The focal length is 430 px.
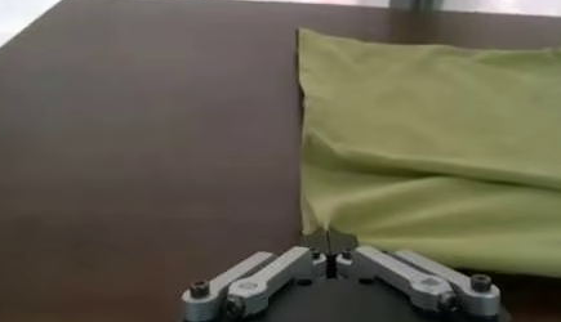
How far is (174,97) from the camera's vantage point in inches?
15.80

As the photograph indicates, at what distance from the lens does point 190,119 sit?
37.5 centimetres

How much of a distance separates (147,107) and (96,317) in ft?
0.659

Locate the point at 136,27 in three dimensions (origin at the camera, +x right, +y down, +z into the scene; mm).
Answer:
(-172, -160, 513)

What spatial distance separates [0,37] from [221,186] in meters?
0.703

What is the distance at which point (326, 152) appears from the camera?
31.7 cm

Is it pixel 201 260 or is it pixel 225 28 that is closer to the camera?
pixel 201 260

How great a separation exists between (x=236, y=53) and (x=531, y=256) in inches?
13.56

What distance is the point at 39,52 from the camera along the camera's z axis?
0.465 meters

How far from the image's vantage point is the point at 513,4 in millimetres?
756

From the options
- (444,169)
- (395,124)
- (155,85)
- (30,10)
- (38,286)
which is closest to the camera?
(38,286)

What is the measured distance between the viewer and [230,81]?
0.422m

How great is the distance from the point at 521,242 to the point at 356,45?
271 millimetres

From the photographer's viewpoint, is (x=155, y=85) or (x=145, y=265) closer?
(x=145, y=265)

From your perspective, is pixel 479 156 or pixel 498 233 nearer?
pixel 498 233

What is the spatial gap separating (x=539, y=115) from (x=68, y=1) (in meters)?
0.583

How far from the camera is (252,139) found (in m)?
0.352

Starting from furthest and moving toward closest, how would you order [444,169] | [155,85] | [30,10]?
[30,10] > [155,85] > [444,169]

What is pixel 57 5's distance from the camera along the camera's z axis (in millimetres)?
561

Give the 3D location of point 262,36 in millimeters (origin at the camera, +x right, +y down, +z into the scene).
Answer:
(-20, -146, 495)

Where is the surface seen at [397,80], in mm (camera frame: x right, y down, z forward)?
(116, -79, 406)

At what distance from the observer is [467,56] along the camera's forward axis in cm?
43.8

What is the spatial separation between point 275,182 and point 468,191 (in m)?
0.138
